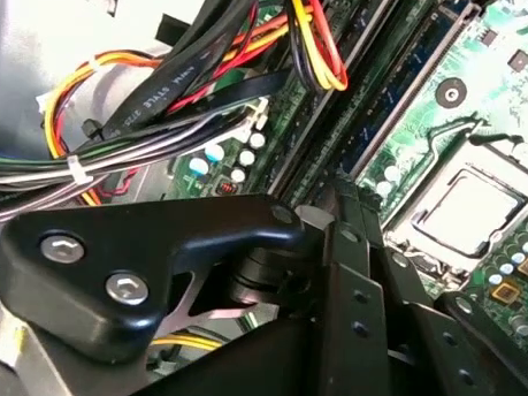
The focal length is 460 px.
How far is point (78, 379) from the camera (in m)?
0.065
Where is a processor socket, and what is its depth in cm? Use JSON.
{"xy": [468, 204], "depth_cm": 19.5}
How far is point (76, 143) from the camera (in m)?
0.207
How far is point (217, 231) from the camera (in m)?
0.096
